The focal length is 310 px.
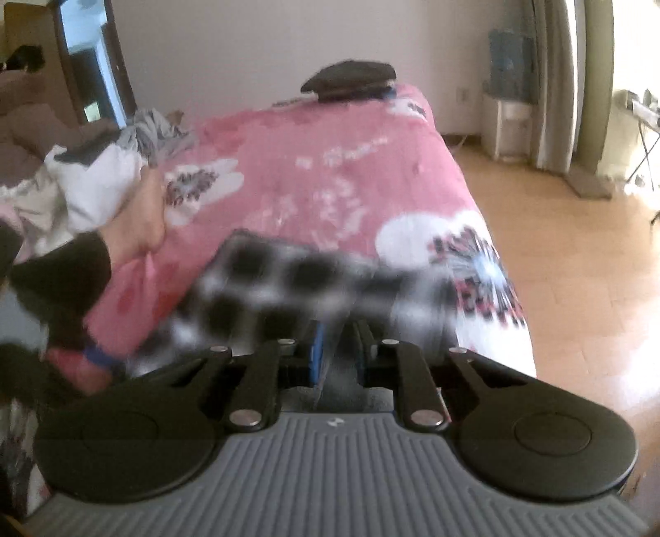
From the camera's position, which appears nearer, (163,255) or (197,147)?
(163,255)

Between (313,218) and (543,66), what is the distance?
155.0 centimetres

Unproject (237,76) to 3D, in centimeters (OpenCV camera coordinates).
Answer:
(-62.1, -116.0, 166.0)

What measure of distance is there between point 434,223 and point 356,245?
0.096 m

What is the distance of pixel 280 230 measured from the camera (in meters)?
0.388

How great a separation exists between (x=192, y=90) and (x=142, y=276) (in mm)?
1935

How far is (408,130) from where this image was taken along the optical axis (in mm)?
580

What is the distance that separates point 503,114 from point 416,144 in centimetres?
127.4

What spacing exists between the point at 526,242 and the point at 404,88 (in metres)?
0.724

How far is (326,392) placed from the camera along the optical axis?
185 millimetres

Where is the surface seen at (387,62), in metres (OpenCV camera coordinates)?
(0.305, -1.141, 1.527)

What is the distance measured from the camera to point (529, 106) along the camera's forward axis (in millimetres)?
1275

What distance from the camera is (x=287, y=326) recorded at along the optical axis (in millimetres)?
230

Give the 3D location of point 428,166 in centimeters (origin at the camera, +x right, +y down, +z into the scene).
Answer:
(14.6, -14.2, 45.0)

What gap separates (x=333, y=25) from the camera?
140.8cm

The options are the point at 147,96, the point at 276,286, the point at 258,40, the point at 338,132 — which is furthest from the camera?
the point at 147,96

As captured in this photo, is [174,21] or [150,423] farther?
[174,21]

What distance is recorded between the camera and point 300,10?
4.454ft

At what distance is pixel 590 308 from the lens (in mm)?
746

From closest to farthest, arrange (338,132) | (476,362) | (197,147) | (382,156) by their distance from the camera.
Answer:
(476,362) → (382,156) → (338,132) → (197,147)

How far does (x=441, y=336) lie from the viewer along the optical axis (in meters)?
0.197

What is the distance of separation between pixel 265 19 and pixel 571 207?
194.7 cm

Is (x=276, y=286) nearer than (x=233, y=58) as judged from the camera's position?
Yes
